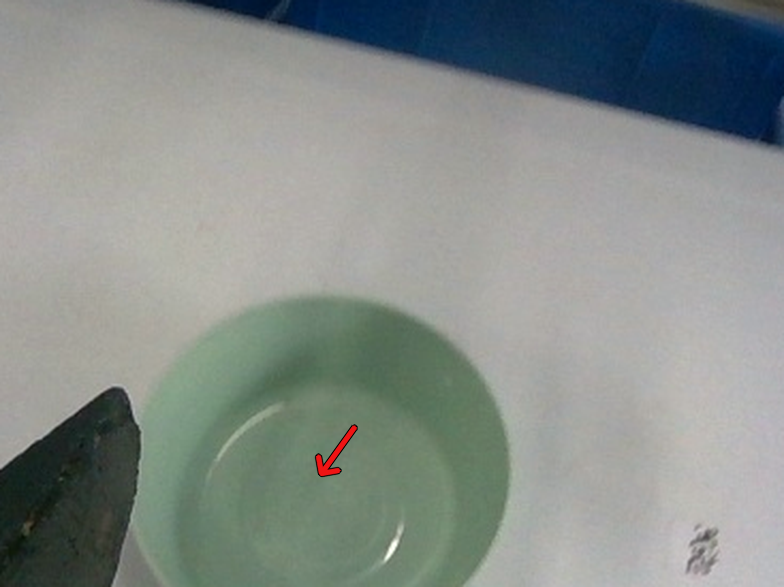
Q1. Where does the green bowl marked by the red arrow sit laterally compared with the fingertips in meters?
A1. Left 0.047m

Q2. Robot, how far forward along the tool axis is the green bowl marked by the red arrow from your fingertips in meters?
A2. About 0.153m

